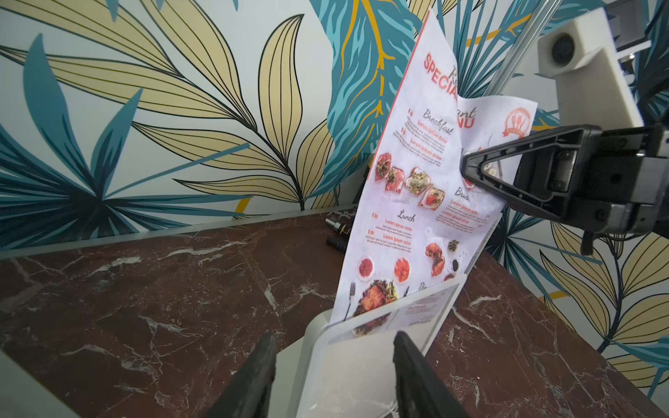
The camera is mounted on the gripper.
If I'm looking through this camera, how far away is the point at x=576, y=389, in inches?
17.3 inches.

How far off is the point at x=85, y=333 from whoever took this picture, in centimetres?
26.9 centimetres.

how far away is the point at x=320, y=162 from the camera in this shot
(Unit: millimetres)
533 millimetres.

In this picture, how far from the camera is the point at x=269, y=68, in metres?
0.360 metres.

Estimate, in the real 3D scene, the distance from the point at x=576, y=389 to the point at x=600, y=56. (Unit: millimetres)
573 millimetres.

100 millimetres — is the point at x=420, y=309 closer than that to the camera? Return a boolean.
False

